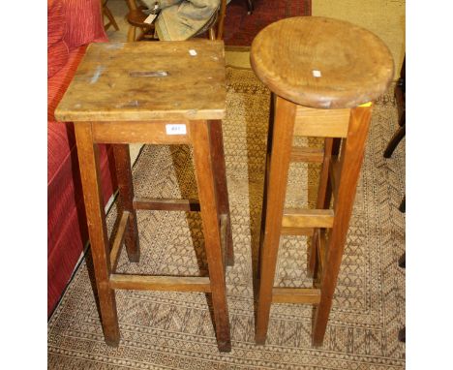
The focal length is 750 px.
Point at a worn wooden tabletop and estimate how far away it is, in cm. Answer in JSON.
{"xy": [148, 82], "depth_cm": 172.1}
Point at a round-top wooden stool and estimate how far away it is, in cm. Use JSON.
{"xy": [315, 107], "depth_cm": 151.9}
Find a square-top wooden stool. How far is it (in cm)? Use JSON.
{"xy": [154, 118], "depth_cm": 163.6}
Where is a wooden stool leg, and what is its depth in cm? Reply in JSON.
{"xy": [274, 209], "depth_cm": 175.5}
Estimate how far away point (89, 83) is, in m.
1.73
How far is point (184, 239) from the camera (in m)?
2.49
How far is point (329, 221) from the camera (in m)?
1.78
